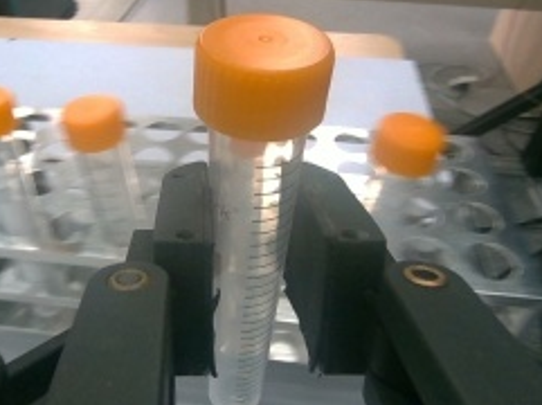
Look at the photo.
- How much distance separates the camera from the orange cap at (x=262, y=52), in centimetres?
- 6.2 cm, roughly.
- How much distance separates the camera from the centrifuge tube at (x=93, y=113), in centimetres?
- 15.8 cm, roughly.
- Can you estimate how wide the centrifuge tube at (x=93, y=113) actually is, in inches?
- About 0.7 in, judging by the image.
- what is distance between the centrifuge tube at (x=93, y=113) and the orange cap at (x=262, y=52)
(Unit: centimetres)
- Best guess: 10.7 cm.
